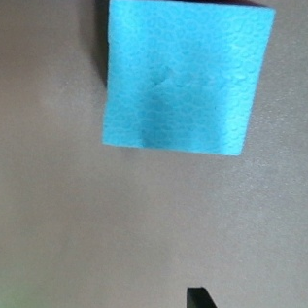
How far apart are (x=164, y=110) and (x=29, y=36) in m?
0.098

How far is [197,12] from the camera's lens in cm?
13.7

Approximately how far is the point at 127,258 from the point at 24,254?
7.6cm

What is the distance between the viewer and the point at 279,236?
255mm

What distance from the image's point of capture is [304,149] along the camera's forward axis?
22.8 cm

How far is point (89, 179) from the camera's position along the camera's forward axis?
0.781 feet

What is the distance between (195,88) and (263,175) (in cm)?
10.6

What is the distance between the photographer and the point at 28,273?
0.901ft

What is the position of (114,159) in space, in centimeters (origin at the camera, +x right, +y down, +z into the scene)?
(-2.5, 0.4, 23.2)

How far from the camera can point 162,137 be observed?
0.518 feet

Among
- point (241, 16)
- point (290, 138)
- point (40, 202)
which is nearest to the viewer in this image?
point (241, 16)

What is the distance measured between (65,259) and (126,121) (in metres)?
0.154

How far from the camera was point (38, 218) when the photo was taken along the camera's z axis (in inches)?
9.90

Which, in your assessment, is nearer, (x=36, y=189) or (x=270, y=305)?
(x=36, y=189)

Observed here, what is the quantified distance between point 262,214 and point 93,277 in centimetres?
12.7

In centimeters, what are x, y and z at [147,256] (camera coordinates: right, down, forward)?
(-0.5, 7.1, 26.4)

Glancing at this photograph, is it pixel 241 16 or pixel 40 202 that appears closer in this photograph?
pixel 241 16

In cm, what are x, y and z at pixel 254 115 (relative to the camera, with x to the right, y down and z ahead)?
(5.5, -2.1, 21.9)

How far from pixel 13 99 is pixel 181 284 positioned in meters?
0.173

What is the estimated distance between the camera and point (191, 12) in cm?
13.7

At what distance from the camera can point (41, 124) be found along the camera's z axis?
0.222 m

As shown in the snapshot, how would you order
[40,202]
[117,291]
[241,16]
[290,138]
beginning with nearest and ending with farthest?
[241,16]
[290,138]
[40,202]
[117,291]

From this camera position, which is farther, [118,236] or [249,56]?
[118,236]
